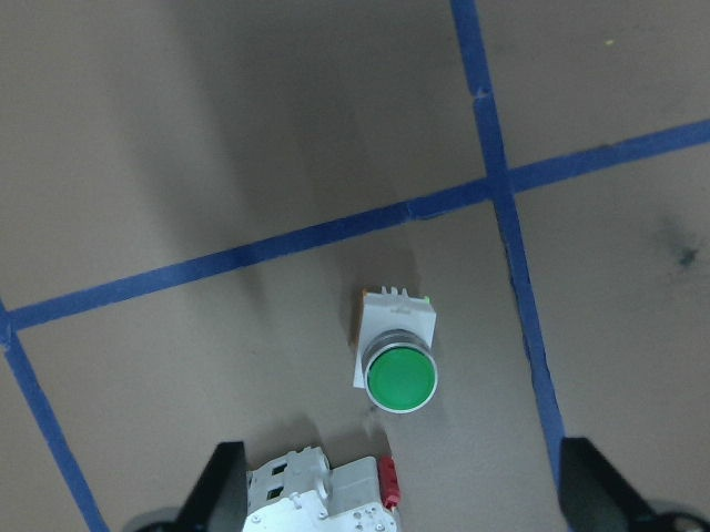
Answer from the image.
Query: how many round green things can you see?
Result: just one
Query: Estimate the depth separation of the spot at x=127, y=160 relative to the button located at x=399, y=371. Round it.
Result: 0.04 m
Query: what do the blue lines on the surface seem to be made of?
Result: blue tape
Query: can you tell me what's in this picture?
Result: a round green button with a white base sits on a grayish-brown surface marked with blue tape lines, with a white object with a small red part near the bottom and dark gripper fingers at the lower edges.
